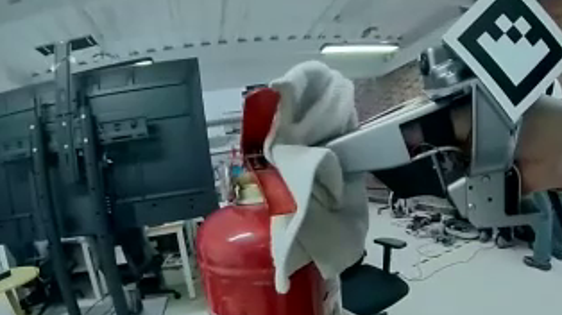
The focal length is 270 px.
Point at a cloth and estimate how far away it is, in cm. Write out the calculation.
Location: (328, 228)
Edges: (308, 61), (323, 276)
Apparent size = √((323 − 308)² + (276 − 61)²) = 216 px
Actual size ≈ 15.9 cm
Distance = focal length × actual size / apparent size = 270 × 15.9 / 216 = 19.9 cm
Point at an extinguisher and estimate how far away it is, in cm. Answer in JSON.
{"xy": [237, 263], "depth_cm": 19.5}
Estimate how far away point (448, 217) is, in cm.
307.4
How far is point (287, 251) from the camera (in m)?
0.18
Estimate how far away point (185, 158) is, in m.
1.11
